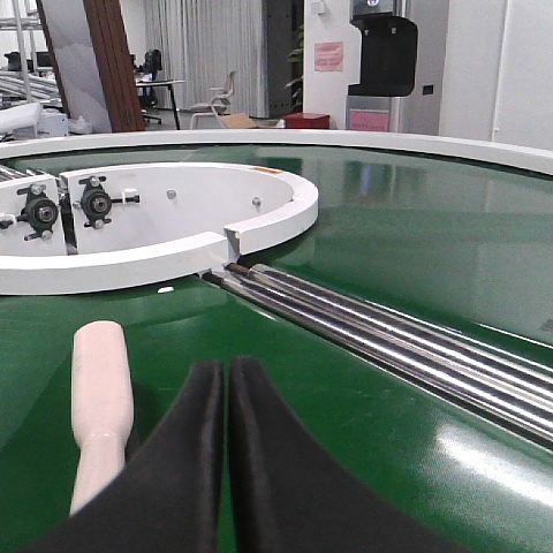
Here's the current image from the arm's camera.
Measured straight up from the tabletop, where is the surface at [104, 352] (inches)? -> 2.2 inches
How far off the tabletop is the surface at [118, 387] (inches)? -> 2.3 inches
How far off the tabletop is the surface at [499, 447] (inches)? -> 0.0 inches
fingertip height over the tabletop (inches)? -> 7.3 inches
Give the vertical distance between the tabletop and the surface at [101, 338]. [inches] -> 2.3 inches
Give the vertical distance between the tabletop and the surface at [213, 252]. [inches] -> 1.1 inches
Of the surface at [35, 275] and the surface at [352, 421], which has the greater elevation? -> The surface at [35, 275]
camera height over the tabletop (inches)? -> 10.1 inches
